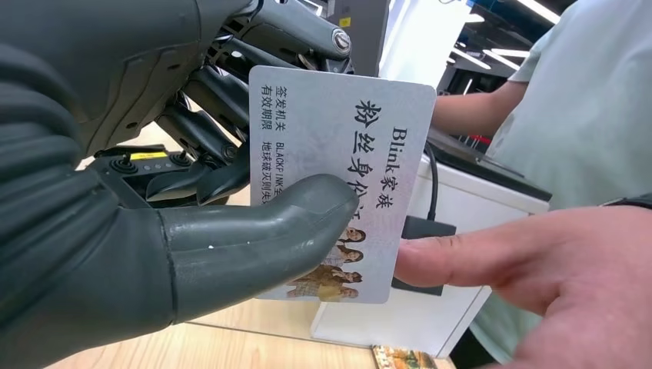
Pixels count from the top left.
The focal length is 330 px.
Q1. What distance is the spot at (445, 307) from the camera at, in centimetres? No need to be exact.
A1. Roughly 45 centimetres.

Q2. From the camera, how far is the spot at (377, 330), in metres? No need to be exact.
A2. Roughly 0.45 metres.

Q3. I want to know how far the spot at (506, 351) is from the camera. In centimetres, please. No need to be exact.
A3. Roughly 51 centimetres.

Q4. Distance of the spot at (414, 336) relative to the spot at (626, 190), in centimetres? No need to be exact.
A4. Roughly 33 centimetres.

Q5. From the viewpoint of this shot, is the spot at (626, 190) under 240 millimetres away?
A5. No.

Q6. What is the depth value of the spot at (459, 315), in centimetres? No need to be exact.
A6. Roughly 46 centimetres.

